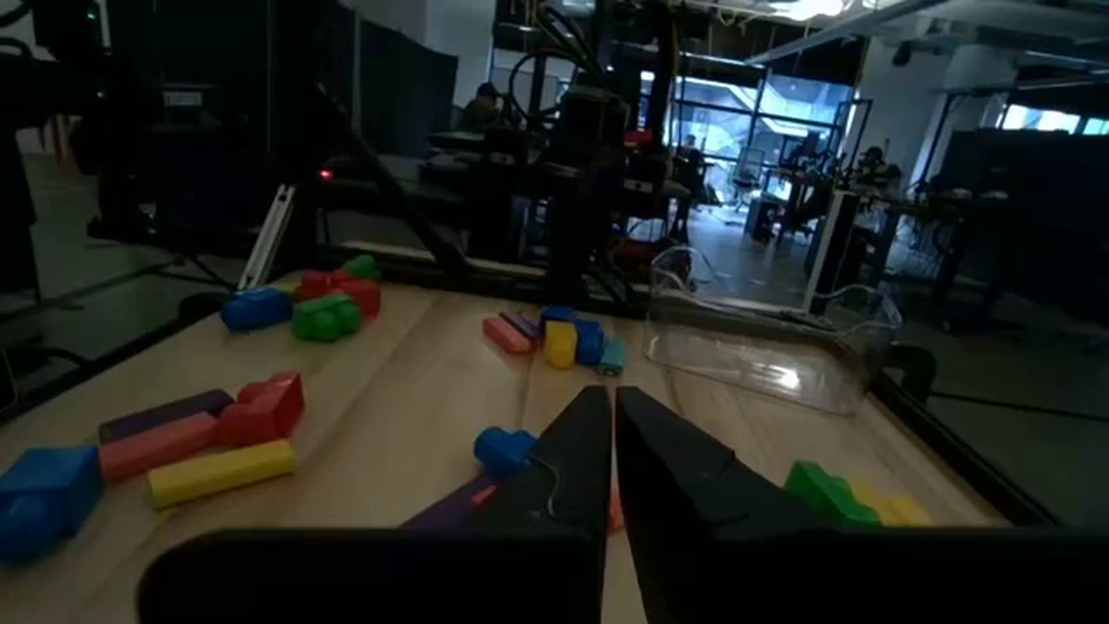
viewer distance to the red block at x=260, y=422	36.8 cm
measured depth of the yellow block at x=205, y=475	32.9 cm
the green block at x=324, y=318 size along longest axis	6.2 cm
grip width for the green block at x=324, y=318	4.4 cm
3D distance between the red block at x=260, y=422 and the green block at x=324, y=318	19.6 cm
